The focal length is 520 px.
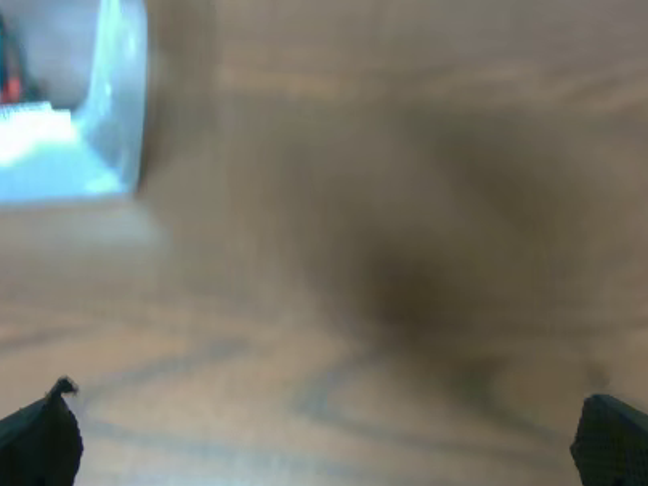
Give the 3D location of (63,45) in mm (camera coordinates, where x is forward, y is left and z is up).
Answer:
(392, 197, 149)

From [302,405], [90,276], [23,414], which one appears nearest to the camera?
[23,414]

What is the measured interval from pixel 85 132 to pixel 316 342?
0.570ft

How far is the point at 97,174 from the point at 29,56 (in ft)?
0.484

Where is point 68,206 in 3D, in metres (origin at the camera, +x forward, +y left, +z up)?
(0.344, 0.170, 0.024)

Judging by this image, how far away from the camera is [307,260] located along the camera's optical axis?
13.05 inches

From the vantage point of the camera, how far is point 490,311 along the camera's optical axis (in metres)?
0.319

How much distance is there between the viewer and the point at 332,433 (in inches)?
11.59

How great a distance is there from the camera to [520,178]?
1.156ft

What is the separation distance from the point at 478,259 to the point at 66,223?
0.269m

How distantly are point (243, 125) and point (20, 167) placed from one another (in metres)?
0.142

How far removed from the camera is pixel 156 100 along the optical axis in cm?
37.5

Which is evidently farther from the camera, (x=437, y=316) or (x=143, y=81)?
(x=143, y=81)

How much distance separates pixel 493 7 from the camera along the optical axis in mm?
407

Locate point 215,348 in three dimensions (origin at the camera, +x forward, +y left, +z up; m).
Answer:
(0.311, 0.065, -0.063)

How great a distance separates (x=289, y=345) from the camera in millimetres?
312

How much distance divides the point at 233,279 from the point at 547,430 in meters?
0.205

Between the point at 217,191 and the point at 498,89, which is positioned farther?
the point at 498,89

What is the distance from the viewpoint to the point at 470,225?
0.340m

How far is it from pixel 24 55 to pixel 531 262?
15.49 inches

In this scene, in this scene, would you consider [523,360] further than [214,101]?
No

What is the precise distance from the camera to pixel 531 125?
36.7 centimetres

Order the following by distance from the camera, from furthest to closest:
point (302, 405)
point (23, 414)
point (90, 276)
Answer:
point (90, 276), point (302, 405), point (23, 414)
